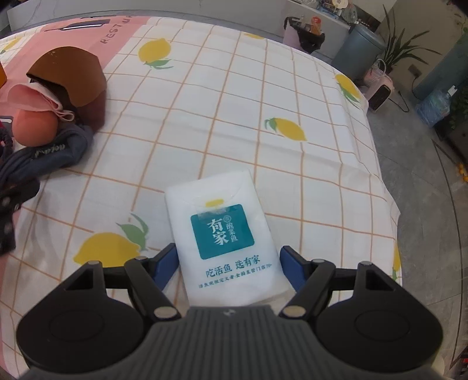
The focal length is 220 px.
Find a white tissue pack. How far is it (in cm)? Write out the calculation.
Position in the image: (226, 251)
Endpoints: (178, 253), (269, 230)
Apparent size = sqrt((269 - 178)^2 + (253 - 230)^2) = 94 px
Physical size: about 5.8 cm
Depth = focal length * physical size / apparent size = 220 * 5.8 / 94 = 13.6 cm
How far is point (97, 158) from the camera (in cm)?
17.2
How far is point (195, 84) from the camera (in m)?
0.234
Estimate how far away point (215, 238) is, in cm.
13.0
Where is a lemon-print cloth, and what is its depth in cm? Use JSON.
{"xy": [202, 100], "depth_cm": 22.5}
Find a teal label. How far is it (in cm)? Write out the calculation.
Position in the image: (221, 232)
Endpoints: (195, 238), (247, 224)
Apparent size = sqrt((247 - 195)^2 + (238 - 224)^2) = 54 px
Physical size: about 3.3 cm
Depth = focal length * physical size / apparent size = 220 * 3.3 / 54 = 13.4 cm
